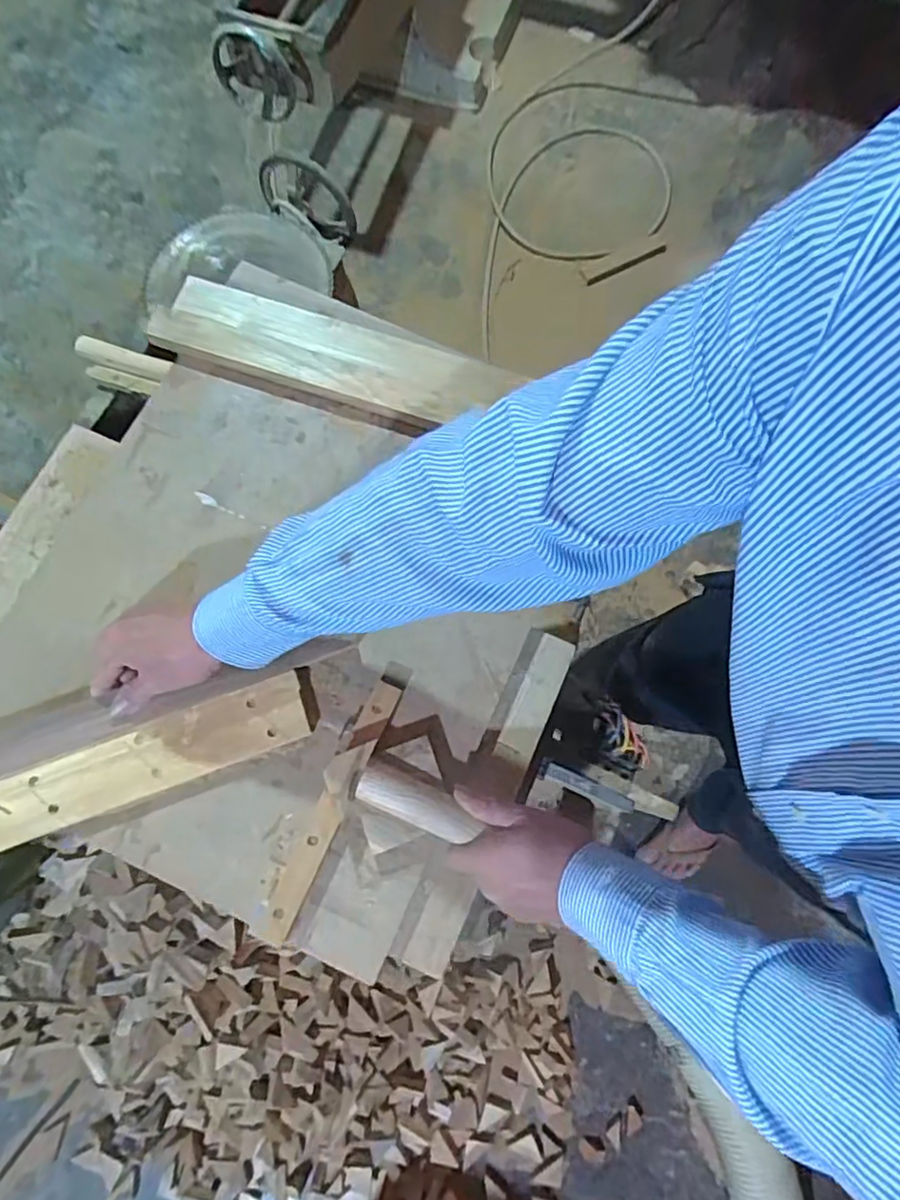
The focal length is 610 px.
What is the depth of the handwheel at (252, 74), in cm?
138.2
